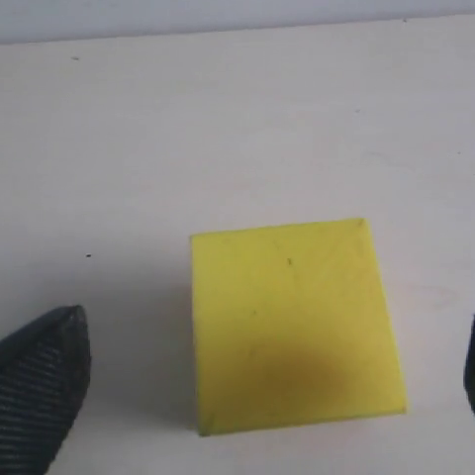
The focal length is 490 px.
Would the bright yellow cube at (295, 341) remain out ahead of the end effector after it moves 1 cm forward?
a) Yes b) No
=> a)
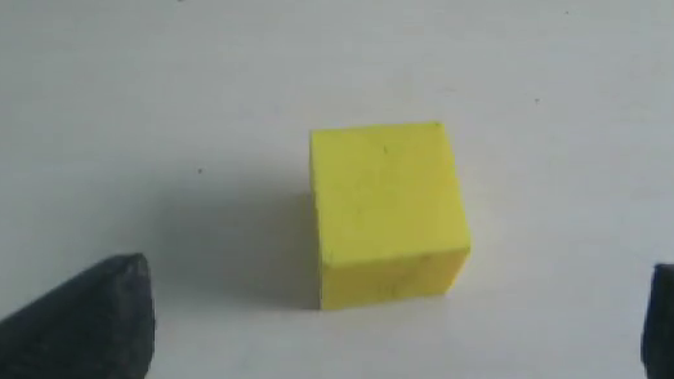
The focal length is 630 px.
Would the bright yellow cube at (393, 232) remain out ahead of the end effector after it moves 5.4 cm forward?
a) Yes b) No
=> a)
